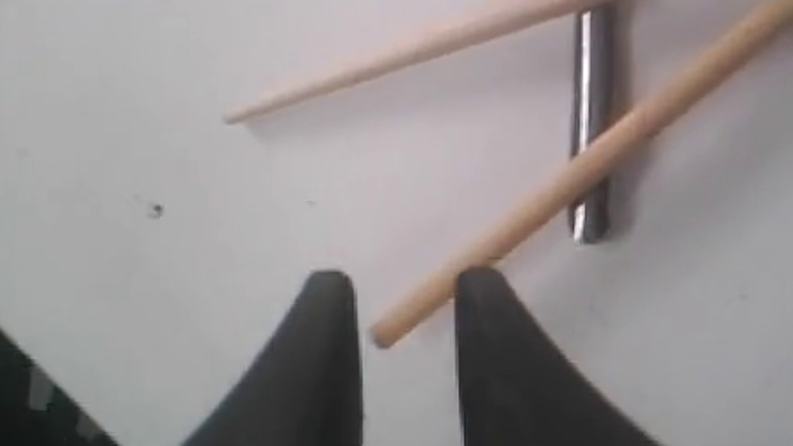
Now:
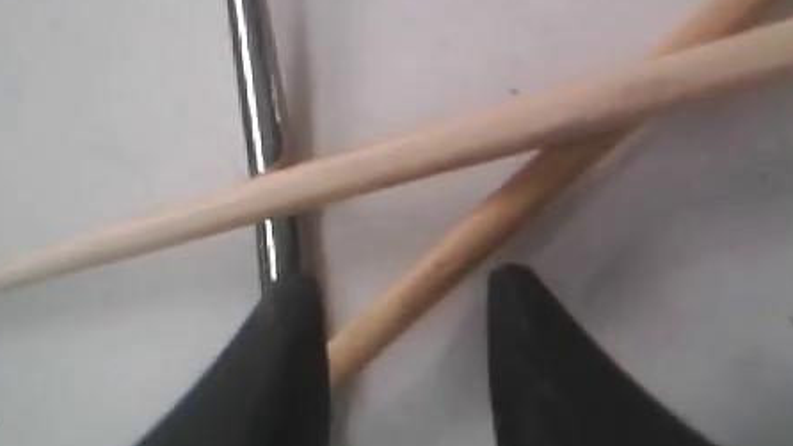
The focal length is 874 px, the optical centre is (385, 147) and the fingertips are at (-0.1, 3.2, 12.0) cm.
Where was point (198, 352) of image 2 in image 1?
[488, 154]
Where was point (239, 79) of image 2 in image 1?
out of view
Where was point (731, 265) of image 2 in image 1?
out of view
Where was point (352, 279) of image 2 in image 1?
[655, 64]
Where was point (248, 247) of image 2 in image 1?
[565, 39]
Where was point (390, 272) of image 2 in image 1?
[690, 53]
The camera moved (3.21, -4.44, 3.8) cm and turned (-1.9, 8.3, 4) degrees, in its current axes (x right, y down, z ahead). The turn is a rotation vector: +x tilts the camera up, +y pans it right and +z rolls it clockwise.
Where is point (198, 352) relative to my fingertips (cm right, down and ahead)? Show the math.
In image 1: (488, 154)
Lens distortion: small
Corrected for the turn = (488, 154) rotated by (1.9, -8.3, -4) degrees = (360, 122)
Parallax in y = 122 - 352 = -230 px
Pixels from centre = 122 - 147 = -25 px
Depth = (focal length * move down - pixels from centre * move ahead) / parallax = (874 * (-4.44) - (-25) * 3.8) / (-230) = (-3880.56 - (-95)) / (-230) = -3785.56 / (-230) = 16.5 cm
Right of the camera = (x - centre x) * depth / focal length = (198 - 385) * 16.5 / 874 = -3.5 cm
Down from the camera = (y - centre y) * depth / focal length = (352 - 147) * 16.5 / 874 = 3.9 cm
Offset = (right, down, depth) - fingertips = (-3.5, 3.9, 16.5) - (-0.1, 3.2, 12.0) = (-3.4, 0.7, 4.5) cm
Between the fingers? no
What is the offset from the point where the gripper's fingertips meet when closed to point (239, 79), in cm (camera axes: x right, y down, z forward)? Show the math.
In image 1: out of view, so can't triangulate
Estimated depth ≈ 14.9 cm
Right of the camera = (x - centre x) * depth / focal length = (239 - 385) * 14.9 / 874 = -2.5 cm
Down from the camera = (y - centre y) * depth / focal length = (79 - 147) * 14.9 / 874 = -1.2 cm
Offset = (right, down, depth) - fingertips = (-2.5, -1.2, 14.9) - (-0.1, 3.2, 12.0) = (-2.4, -4.4, 2.9) cm
Between the fingers? no
